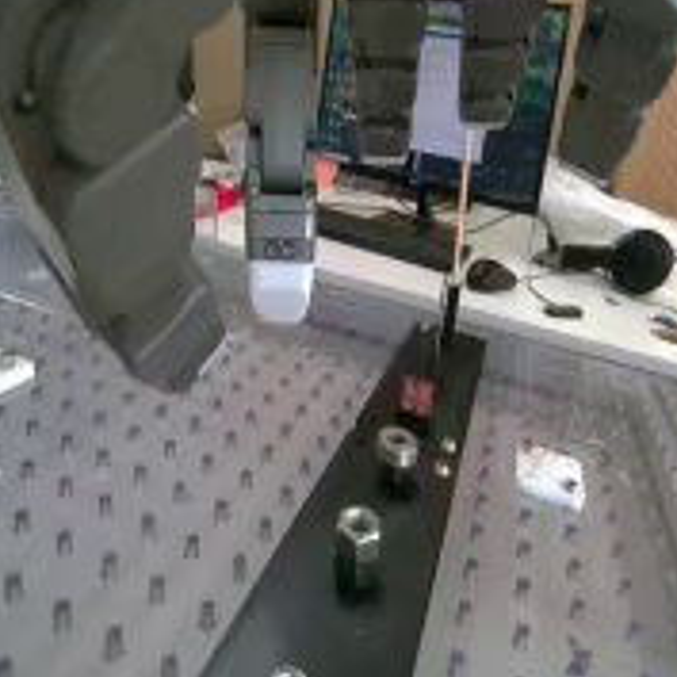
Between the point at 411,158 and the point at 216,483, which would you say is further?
the point at 411,158

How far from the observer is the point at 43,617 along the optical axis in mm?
207

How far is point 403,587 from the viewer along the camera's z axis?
8.99 inches

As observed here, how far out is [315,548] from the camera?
241 millimetres

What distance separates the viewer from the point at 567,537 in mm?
279

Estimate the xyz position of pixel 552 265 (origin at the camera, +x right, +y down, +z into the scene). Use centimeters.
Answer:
(46.4, -11.9, 111.0)

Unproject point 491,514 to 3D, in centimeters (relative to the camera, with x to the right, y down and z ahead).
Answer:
(8.4, 7.3, 28.7)

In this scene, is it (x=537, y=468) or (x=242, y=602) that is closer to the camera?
(x=242, y=602)

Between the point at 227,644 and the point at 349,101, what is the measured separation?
1.152 metres

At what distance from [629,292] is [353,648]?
100.0 cm

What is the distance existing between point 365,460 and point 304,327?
0.186m

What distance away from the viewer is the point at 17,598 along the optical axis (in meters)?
0.212

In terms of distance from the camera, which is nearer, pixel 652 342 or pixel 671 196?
pixel 652 342

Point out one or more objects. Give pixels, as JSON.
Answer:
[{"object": "upright thin stick", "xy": [464, 212]}]

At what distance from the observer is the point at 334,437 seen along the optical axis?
1.092 ft

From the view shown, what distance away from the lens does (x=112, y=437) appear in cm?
30.4

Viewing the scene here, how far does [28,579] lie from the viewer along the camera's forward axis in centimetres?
22.0

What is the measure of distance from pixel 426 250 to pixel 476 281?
0.143 m
